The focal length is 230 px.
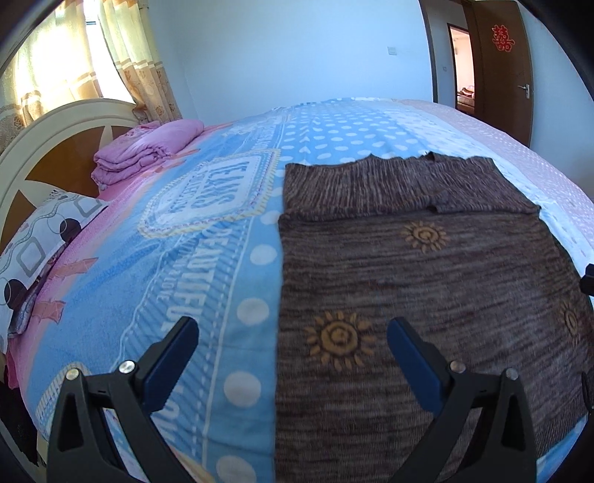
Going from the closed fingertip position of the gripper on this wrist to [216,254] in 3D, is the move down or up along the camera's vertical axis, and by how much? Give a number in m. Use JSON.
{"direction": "up", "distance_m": 0.033}

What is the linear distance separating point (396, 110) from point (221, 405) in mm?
1061

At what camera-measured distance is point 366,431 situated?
110mm

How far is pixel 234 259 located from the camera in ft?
0.84

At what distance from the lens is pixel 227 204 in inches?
14.46

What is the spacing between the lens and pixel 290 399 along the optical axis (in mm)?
137

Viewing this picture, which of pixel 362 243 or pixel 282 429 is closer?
pixel 282 429

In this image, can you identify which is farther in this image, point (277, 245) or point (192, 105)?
point (192, 105)

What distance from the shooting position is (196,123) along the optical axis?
1.07m

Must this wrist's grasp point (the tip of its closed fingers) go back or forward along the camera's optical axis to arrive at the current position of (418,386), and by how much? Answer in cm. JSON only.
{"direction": "back", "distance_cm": 6.4}

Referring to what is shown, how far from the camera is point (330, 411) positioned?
125 mm

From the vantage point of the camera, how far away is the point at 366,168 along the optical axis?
35.1 centimetres

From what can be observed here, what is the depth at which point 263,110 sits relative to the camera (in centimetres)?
191.7

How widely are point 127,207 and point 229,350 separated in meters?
0.54

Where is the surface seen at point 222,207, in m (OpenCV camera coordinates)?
(-0.112, -0.077, 0.363)

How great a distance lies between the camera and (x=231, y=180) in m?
0.44

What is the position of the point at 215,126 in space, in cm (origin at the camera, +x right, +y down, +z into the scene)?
(-46.8, -79.5, 121.5)

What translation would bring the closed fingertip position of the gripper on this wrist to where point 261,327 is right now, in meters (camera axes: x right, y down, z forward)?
(-0.024, 0.029, 0.057)

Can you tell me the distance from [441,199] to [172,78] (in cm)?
227.0

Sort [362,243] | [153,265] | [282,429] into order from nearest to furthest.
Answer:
[282,429]
[362,243]
[153,265]

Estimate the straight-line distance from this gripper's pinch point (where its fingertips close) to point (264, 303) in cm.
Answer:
7.9

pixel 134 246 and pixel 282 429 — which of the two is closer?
pixel 282 429

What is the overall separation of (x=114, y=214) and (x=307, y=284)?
0.58m

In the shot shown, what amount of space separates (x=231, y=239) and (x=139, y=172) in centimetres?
82.5

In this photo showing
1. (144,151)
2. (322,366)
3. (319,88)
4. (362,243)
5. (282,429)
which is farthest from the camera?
(319,88)

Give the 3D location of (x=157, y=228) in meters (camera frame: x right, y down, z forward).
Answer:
(-0.240, -0.044, 0.359)
